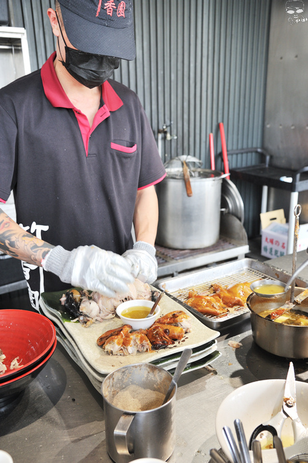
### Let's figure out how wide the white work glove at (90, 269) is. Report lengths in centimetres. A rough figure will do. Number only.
10

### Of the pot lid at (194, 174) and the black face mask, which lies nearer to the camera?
black face mask

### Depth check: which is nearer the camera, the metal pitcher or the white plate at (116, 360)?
metal pitcher

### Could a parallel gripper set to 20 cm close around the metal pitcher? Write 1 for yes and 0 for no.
1

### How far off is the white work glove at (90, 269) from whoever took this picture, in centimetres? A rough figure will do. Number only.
122

